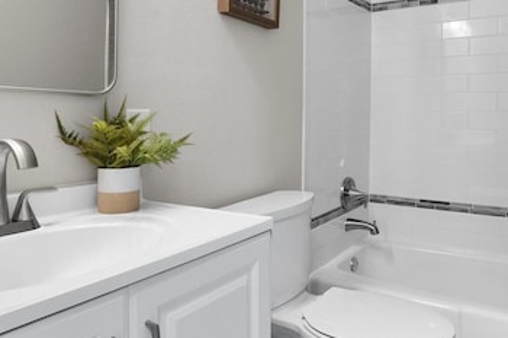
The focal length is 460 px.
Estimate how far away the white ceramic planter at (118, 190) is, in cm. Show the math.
Edge pixels: (118, 168), (118, 214)
Actual size ~ 11.6 cm
Size in the image = 214 - 168 = 46 px
Distance = focal length * actual size / size in the image = 460 * 11.6 / 46 = 116.0 cm
